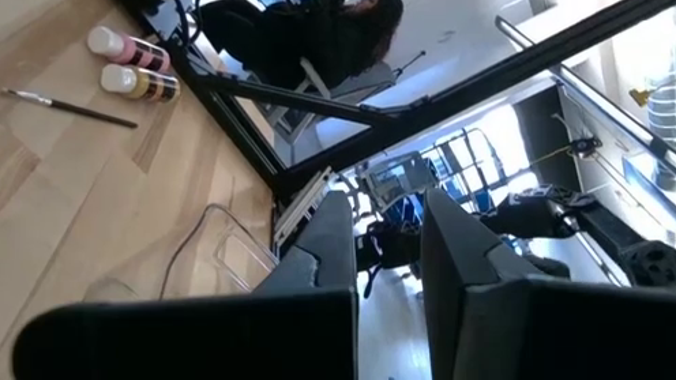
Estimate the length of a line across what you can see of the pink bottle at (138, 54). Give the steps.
True size ≈ 9.8 cm
Edges: (89, 37), (169, 66)
Size in the image = √((169 - 89)² + (66 - 37)²) = 85 px
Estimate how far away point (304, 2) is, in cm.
217.4
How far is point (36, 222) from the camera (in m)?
0.302
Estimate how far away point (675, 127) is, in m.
3.086
